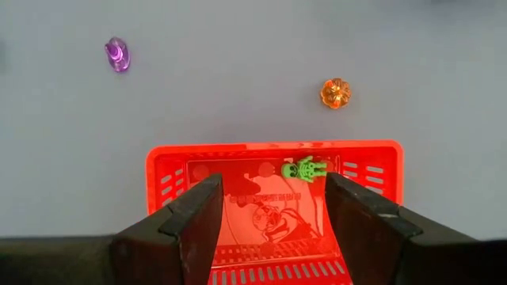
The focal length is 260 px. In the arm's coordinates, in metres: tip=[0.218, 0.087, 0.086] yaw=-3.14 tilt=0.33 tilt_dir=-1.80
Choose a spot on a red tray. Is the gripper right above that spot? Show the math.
Red tray: pixel (273, 201)
Going straight down, the gripper lands at: (257, 161)
Gap right in the picture ≈ 0.013 m
Gap up in the picture ≈ -0.033 m
Picture right, in the arm's axes = (cos(yaw), sin(yaw)) = (cos(-3.14), sin(-3.14)) = (-1.000, -0.002)
Picture up, in the arm's axes = (-sin(yaw), cos(yaw)) = (0.002, -1.000)
Move = gap right * picture right + gap up * picture up = 0.013 * (-1.000, -0.002) + (-0.033) * (0.002, -1.000) = (-0.013, 0.033) m
Target = tip + move = (0.218, 0.087) + (-0.013, 0.033) = (0.205, 0.120) m
Distance to move = sqrt((-0.013)^2 + 0.033^2) = 0.035 m
Lined up (within 0.02 m)? 0.035 >= 0.02, so no
